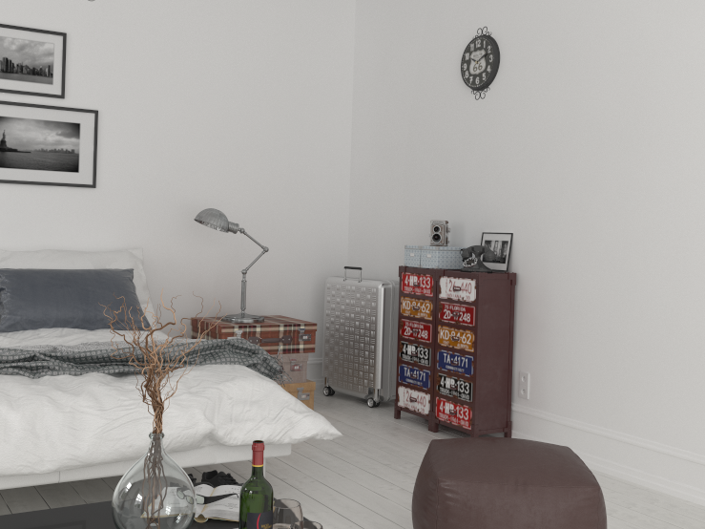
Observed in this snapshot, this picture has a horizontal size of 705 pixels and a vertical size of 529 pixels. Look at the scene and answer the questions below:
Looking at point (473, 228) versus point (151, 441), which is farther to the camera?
point (473, 228)

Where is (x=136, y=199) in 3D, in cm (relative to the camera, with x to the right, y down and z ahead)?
(-139, -42, 540)

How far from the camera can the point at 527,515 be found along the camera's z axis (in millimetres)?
2633

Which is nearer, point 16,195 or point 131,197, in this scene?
point 16,195

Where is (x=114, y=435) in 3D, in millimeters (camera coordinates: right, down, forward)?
(-848, 607, 3004)

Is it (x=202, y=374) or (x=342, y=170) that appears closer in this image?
(x=202, y=374)

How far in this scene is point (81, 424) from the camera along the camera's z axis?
299 cm

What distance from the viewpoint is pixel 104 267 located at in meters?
5.01

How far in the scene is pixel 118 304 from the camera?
4.70 metres

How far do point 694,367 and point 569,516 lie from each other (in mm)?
1445

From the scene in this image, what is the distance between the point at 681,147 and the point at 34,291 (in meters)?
3.33

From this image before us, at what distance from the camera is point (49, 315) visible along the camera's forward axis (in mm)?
4475

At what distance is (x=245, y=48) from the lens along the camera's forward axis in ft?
18.9

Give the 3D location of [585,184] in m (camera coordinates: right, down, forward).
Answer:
(1.18, -0.40, 4.31)

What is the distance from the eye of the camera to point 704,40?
373cm

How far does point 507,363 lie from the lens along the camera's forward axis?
470cm

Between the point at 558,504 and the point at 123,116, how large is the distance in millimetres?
3791

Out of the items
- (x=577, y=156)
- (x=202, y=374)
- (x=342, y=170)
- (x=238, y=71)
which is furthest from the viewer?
(x=342, y=170)

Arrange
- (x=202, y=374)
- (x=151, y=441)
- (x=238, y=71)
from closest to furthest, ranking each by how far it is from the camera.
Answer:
(x=151, y=441) < (x=202, y=374) < (x=238, y=71)

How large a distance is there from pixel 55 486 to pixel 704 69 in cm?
335

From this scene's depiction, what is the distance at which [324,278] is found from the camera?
20.2 feet

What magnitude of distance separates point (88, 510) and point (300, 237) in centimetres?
376

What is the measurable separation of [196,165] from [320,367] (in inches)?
67.4
